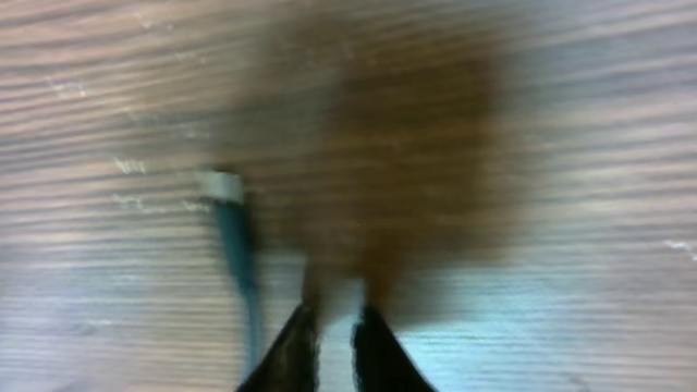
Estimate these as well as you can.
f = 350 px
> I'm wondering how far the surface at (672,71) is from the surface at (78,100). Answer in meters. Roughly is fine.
Roughly 0.13 m.
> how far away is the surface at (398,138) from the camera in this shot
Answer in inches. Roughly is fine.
I'd estimate 3 in.
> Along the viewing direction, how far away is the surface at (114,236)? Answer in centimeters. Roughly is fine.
The camera is 10 cm from the surface at (114,236).
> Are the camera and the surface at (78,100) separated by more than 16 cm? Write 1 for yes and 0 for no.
0
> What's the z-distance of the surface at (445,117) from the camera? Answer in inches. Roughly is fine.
Somewhere near 3 in.
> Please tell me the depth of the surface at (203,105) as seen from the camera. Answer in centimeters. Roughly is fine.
8 cm from the camera.
